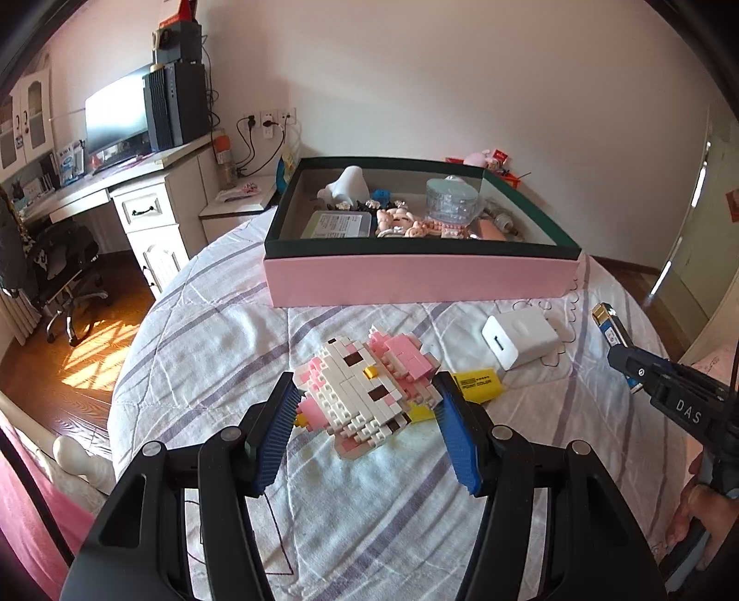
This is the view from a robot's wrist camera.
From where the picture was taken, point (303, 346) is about 18.6 centimetres away.
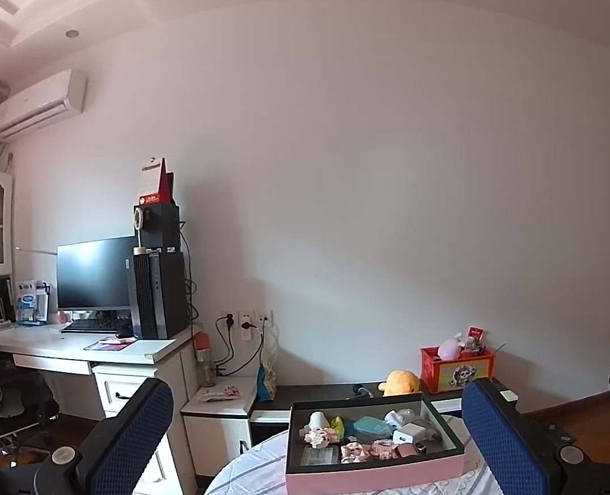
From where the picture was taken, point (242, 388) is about 144.5 centimetres away.
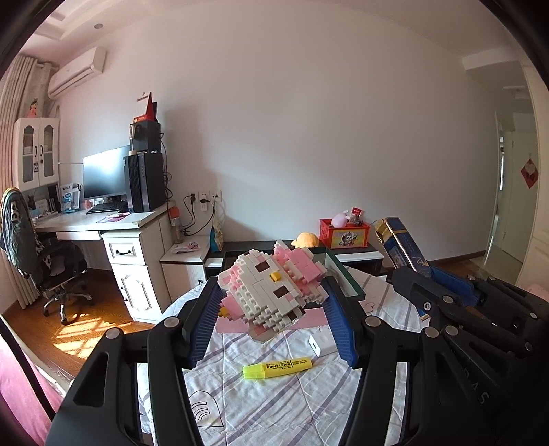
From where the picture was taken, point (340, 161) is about 142.8 centimetres away.
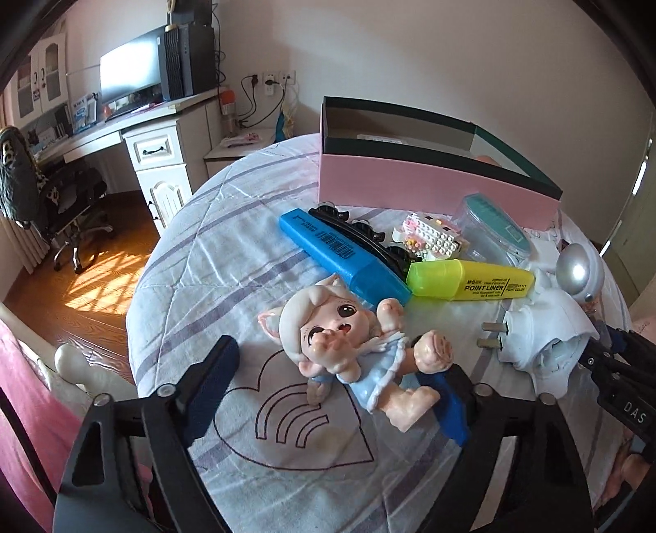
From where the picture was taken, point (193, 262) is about 14.7 centimetres away.
